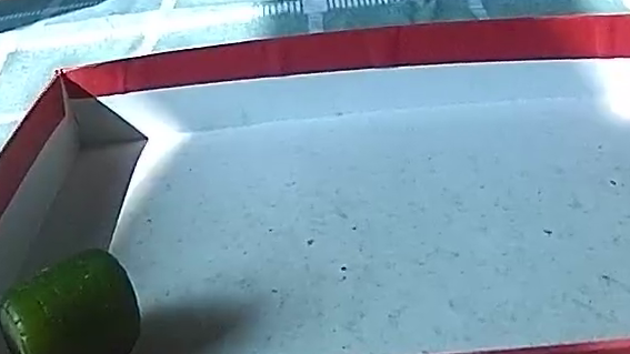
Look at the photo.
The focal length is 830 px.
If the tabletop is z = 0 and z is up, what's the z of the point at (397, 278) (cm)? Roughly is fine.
0 cm

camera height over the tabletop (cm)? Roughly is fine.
14 cm

